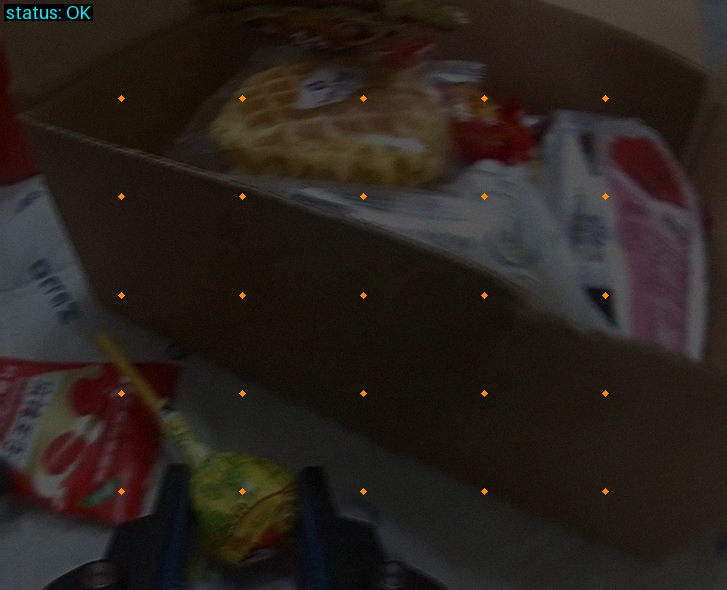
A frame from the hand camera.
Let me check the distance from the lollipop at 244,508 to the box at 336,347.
Approx. 42mm
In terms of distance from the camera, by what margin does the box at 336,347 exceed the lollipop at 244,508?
Approx. 22mm
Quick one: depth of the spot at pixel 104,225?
Approx. 126mm
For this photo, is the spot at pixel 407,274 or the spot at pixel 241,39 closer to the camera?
The spot at pixel 407,274
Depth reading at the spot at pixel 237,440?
Approx. 144mm
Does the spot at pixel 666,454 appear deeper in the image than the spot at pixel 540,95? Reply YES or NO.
NO
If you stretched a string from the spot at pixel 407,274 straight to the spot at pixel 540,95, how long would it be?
Approx. 241mm
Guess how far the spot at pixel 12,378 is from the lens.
Approx. 143mm
